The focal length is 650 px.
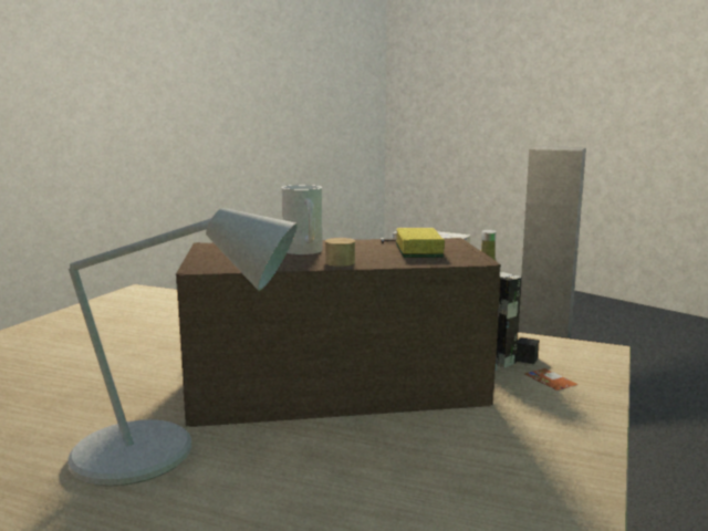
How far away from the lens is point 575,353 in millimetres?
1292

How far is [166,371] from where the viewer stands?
1.222 metres

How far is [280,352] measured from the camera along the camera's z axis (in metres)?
0.997

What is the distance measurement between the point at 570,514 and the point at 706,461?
2.005 metres

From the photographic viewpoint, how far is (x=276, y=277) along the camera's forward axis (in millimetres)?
969

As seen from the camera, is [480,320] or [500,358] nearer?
[480,320]

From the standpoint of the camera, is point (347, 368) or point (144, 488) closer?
point (144, 488)

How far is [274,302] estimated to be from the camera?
978mm

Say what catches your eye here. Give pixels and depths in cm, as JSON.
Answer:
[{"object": "cylinder", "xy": [340, 251], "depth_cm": 99.6}, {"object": "card", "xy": [551, 379], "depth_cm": 116.2}, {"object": "sponge", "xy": [419, 242], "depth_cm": 105.3}, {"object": "mug", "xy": [305, 216], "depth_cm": 107.0}]

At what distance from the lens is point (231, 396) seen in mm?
1004

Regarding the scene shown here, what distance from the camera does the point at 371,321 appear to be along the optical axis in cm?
100.4

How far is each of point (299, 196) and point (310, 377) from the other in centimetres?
29.0

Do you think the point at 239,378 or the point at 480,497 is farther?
the point at 239,378

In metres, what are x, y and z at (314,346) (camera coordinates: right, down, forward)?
(-0.060, 0.125, 1.002)

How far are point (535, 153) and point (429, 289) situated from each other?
1629mm

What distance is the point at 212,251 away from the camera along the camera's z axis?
110.4 centimetres

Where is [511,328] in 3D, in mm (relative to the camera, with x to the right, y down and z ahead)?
(297, 118, 1212)

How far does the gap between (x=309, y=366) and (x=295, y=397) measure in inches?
2.14
